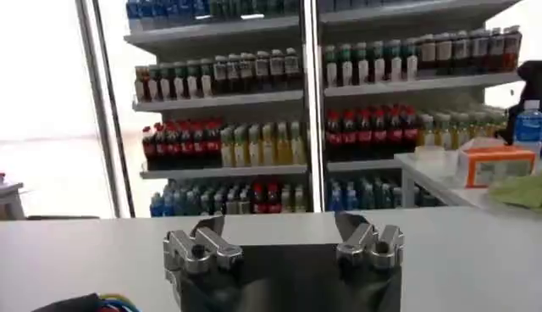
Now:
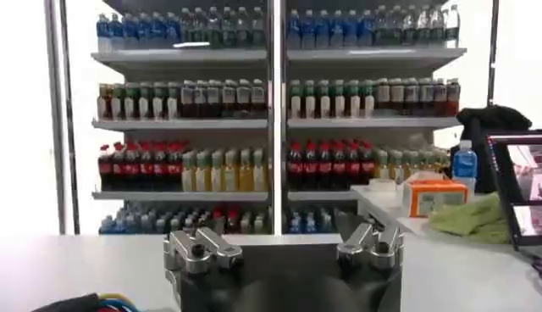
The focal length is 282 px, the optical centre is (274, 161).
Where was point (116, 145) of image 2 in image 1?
[156, 126]
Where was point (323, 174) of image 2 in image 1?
[363, 143]
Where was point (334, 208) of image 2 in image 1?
[376, 177]
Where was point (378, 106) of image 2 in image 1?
[422, 66]
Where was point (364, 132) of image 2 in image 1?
[406, 96]
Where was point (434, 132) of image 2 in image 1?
[486, 90]
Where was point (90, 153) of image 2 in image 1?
[132, 135]
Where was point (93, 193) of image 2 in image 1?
[141, 173]
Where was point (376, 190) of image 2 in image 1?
[422, 158]
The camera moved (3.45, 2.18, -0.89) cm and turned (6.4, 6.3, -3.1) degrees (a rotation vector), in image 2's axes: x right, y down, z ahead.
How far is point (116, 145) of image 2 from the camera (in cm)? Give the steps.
Match in image 1: (156, 126)
Lens distortion: small
Corrected for the turn = (156, 126) rotated by (-6.4, -6.3, 3.1) degrees = (120, 149)
Parallax in x = 120 − 116 = 4 px, too small to triangulate
Depth ≈ 150.8 cm
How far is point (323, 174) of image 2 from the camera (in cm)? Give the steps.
Match in image 1: (363, 143)
Lens distortion: small
Corrected for the turn = (363, 143) rotated by (-6.4, -6.3, 3.1) degrees = (330, 178)
Parallax in x = 330 − 323 = 7 px, too small to triangulate
Depth ≈ 138.8 cm
